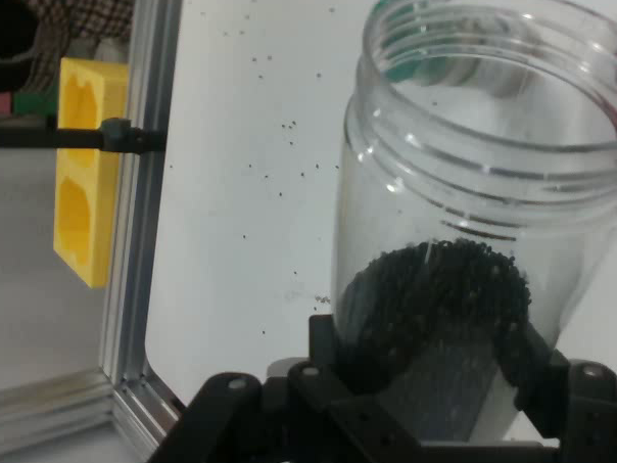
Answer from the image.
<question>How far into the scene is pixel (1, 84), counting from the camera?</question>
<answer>It's about 128.8 cm away.</answer>
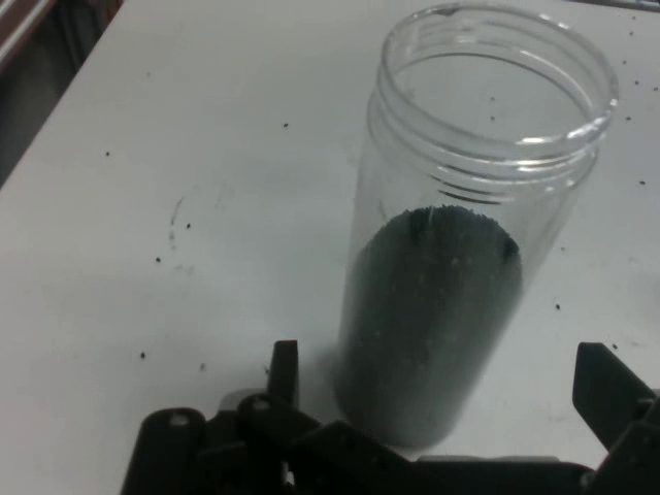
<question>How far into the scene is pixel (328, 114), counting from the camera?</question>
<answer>It's about 42.7 cm away.</answer>
